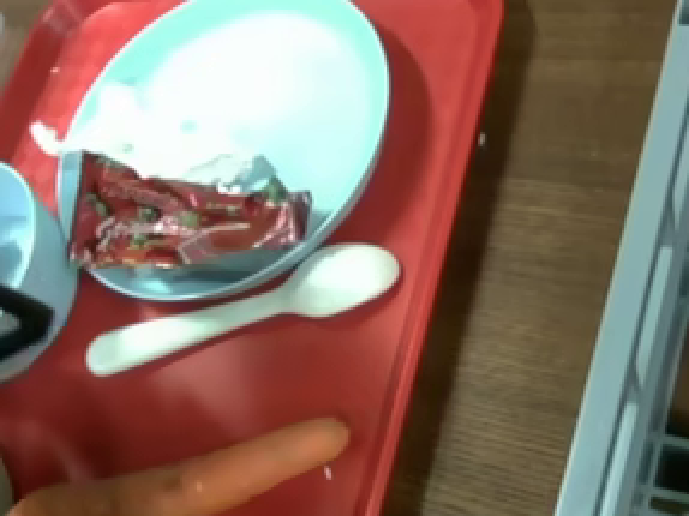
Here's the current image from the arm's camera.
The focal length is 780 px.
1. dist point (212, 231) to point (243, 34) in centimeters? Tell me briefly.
Somewhere around 13.1 cm.
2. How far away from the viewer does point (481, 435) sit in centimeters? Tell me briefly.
Close to 30.0 cm.
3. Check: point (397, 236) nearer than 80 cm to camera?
Yes.
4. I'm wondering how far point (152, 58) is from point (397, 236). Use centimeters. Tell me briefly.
That's roughly 19.0 cm.
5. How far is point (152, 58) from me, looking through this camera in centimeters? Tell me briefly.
It's 44.8 cm away.
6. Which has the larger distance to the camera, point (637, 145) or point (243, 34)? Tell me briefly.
Point (243, 34) is the farther one.
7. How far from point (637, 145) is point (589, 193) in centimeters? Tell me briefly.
Estimated: 3.0 cm.
